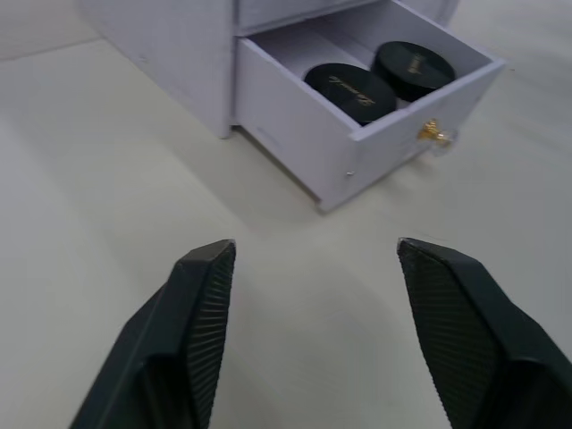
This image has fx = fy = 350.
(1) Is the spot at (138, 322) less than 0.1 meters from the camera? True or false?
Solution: true
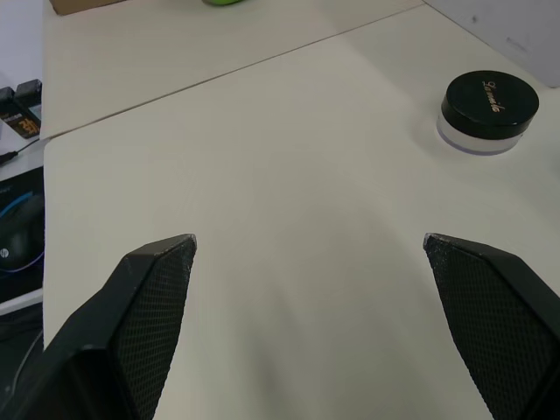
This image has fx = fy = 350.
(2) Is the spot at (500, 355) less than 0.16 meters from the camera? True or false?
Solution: true
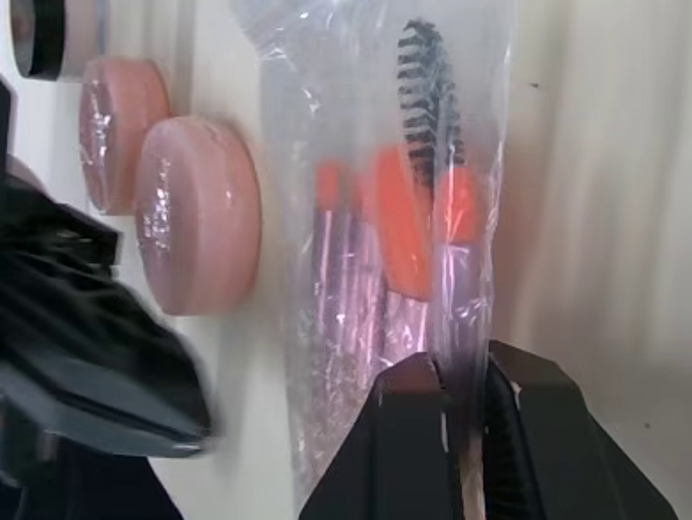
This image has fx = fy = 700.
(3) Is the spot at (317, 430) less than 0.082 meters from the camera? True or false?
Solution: false
